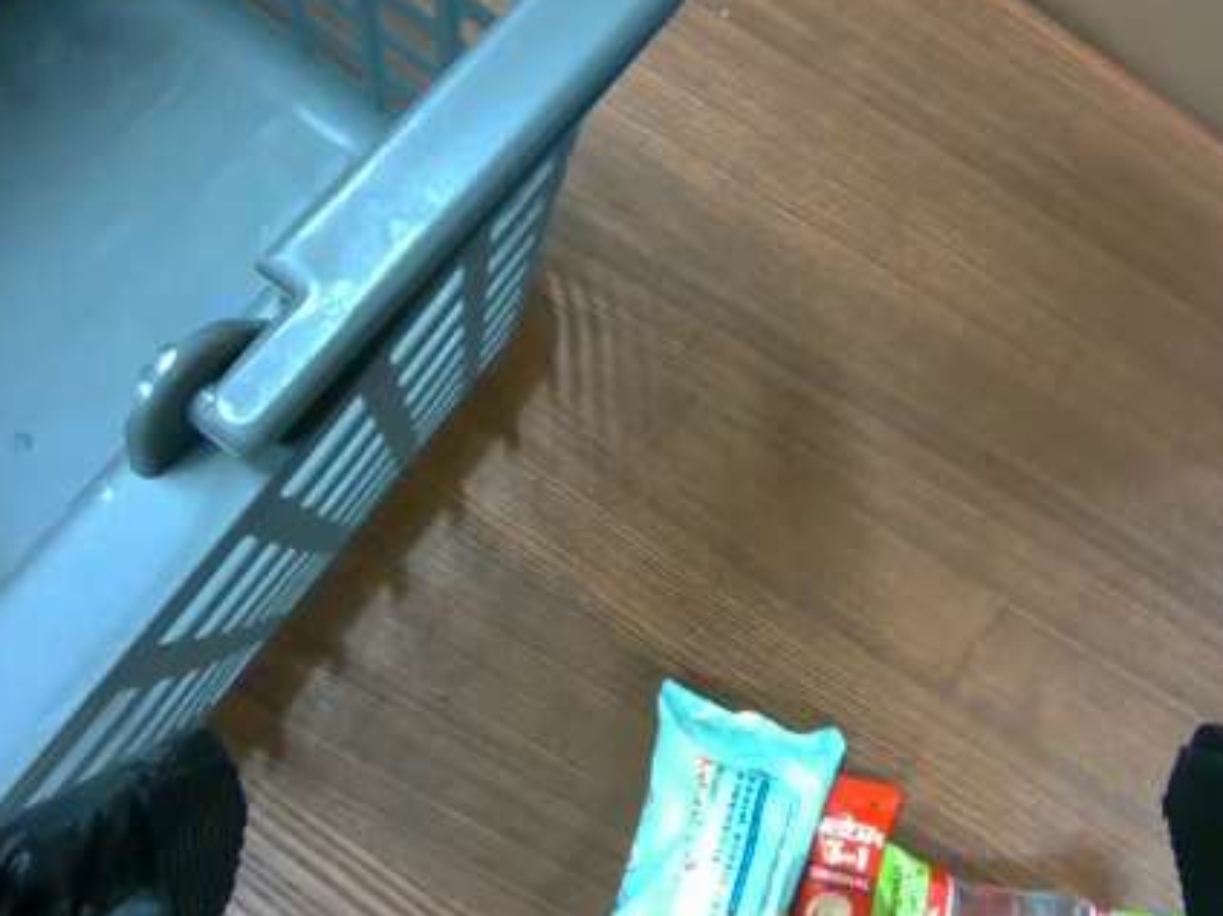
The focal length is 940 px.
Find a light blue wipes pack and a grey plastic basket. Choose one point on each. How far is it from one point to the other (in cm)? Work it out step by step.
Light blue wipes pack: pixel (724, 822), depth ≈ 35.8 cm
Grey plastic basket: pixel (128, 270), depth ≈ 35.8 cm
Difference across the image ≈ 31.1 cm
Depth difference = 35.8 − 35.8 = 0.0 cm
Total distance = √(difference across the image² + depth difference²) = √(31.1² + 0.0²) = 31.1 cm
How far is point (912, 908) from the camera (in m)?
0.379
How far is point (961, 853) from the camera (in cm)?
39.3
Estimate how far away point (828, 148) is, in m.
0.449
